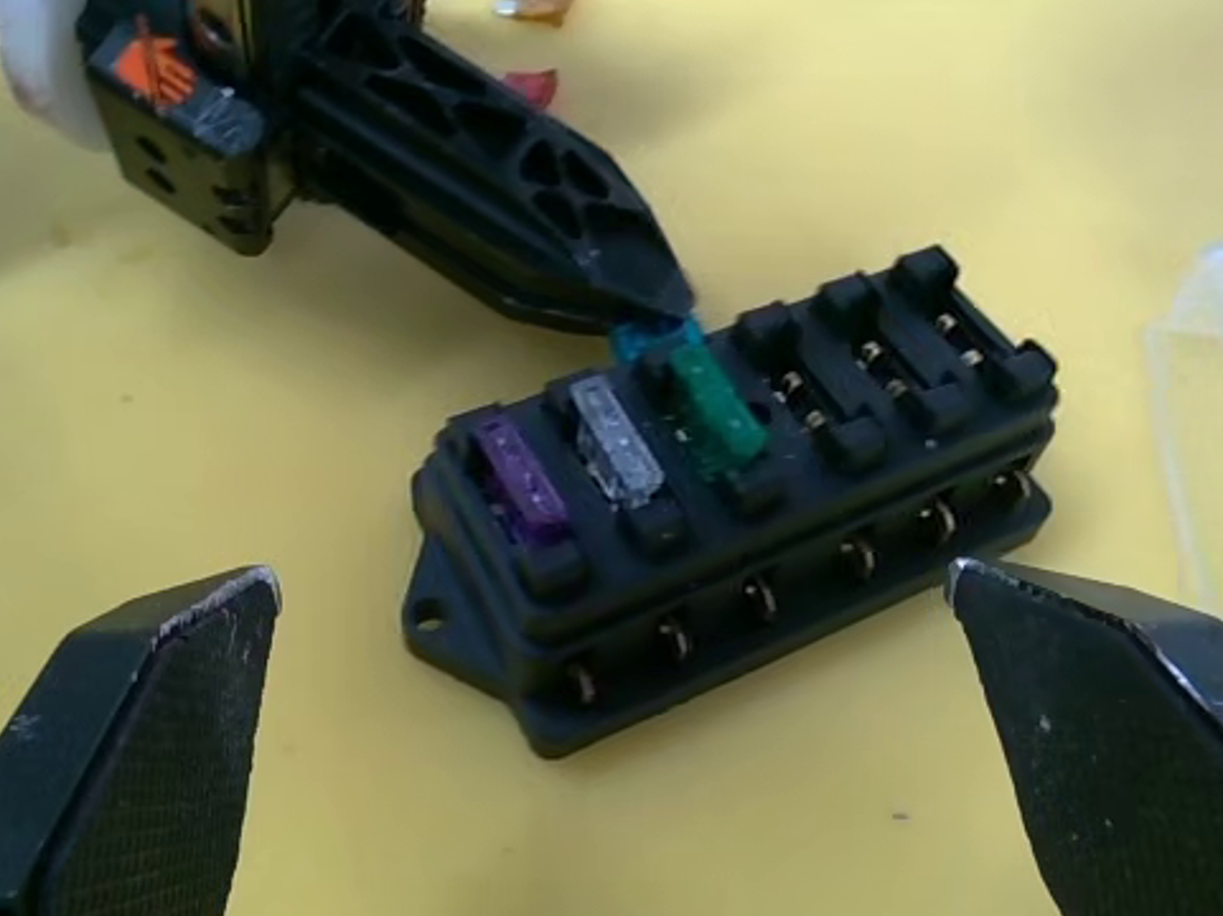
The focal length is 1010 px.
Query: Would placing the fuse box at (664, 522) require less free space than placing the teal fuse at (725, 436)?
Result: no
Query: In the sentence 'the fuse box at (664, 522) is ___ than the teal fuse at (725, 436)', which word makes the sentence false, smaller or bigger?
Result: smaller
